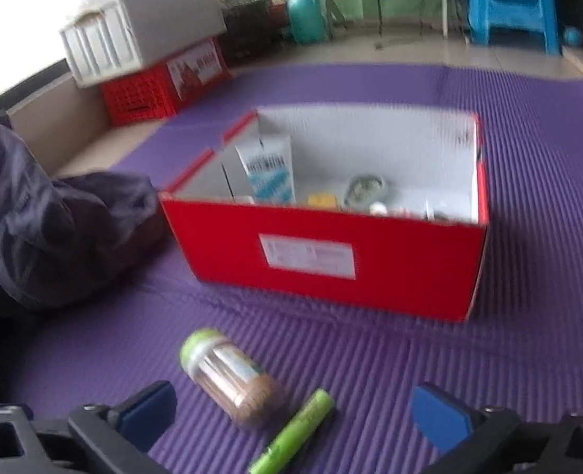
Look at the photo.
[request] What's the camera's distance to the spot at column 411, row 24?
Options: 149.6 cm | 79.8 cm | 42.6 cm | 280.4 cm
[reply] 149.6 cm
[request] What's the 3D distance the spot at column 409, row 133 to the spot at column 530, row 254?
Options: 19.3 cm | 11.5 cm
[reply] 19.3 cm
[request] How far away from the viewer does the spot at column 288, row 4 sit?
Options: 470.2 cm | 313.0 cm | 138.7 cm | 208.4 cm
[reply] 138.7 cm
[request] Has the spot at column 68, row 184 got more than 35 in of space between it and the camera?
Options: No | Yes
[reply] No
